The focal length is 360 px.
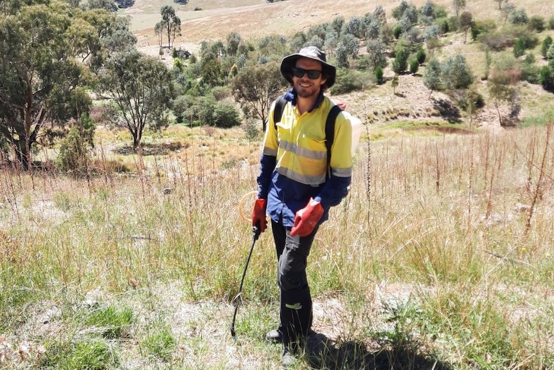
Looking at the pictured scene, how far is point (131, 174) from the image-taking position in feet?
29.6

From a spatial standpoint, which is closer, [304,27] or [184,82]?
[184,82]

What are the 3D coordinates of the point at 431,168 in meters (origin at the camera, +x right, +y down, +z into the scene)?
(2.96, -0.31, 6.99)

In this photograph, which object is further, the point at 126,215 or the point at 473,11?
the point at 473,11

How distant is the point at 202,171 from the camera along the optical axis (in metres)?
4.33

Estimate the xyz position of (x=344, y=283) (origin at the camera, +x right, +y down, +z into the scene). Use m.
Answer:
(0.50, 0.73, 2.70)

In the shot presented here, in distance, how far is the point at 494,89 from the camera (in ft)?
113

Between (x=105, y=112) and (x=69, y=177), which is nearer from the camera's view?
(x=69, y=177)

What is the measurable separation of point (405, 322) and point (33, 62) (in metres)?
19.2

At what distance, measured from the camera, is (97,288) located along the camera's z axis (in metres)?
2.67

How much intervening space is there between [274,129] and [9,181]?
4494 mm

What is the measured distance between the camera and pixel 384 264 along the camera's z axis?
2998 millimetres

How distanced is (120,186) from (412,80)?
135 ft

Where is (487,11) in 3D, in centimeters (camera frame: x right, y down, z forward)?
(3302, -2722, 5725)

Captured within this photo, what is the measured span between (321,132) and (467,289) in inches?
57.4

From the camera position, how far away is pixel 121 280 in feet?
8.95

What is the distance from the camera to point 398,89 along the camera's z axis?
130ft

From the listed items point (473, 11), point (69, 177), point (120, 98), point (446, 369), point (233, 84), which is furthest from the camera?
point (473, 11)

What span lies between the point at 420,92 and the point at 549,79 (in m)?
12.5

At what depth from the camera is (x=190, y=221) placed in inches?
133

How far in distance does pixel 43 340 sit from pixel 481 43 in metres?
54.7

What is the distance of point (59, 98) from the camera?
56.1 feet

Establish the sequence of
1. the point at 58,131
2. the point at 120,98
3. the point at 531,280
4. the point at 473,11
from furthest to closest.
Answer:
1. the point at 473,11
2. the point at 120,98
3. the point at 58,131
4. the point at 531,280
